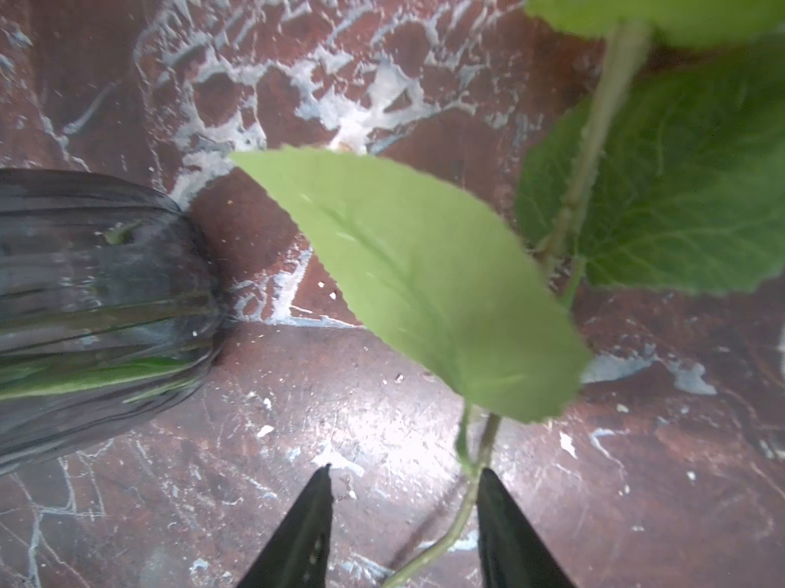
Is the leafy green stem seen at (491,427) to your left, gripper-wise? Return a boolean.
False
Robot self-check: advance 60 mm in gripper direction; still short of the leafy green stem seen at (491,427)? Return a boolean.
False
